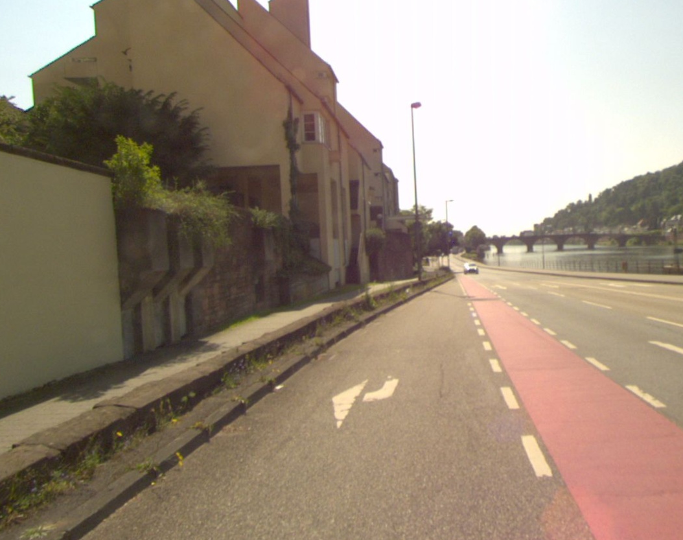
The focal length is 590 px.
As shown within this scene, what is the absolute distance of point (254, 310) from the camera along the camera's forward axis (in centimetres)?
1853

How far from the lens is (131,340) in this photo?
1076 cm

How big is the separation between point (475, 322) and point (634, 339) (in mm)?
4725

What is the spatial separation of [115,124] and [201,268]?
44.0 ft

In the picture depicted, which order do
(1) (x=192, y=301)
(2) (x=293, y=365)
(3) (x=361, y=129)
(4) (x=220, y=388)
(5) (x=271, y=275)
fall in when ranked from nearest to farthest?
1. (4) (x=220, y=388)
2. (2) (x=293, y=365)
3. (1) (x=192, y=301)
4. (5) (x=271, y=275)
5. (3) (x=361, y=129)

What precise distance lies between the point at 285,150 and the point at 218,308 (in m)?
12.4

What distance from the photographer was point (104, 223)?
9.82m

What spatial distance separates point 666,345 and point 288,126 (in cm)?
1946

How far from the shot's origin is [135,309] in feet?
34.9

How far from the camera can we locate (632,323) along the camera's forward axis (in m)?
13.4

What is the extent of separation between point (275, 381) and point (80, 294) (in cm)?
299

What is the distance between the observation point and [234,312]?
647 inches

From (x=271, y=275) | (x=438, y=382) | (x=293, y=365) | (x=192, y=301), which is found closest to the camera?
(x=438, y=382)

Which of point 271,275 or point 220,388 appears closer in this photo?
point 220,388

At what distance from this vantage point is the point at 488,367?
350 inches

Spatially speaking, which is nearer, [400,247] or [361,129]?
[400,247]

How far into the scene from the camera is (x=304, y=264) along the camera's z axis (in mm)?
25463

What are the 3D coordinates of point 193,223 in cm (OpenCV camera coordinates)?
(-255, -87, 1165)

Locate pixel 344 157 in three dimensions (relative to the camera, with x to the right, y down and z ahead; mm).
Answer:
(572, -6774, 36211)

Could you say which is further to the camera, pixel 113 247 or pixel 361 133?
pixel 361 133

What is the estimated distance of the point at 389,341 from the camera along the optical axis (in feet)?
40.5

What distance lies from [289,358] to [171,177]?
1622 centimetres

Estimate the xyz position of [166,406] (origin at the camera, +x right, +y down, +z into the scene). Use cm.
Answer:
(-161, 133, 627)
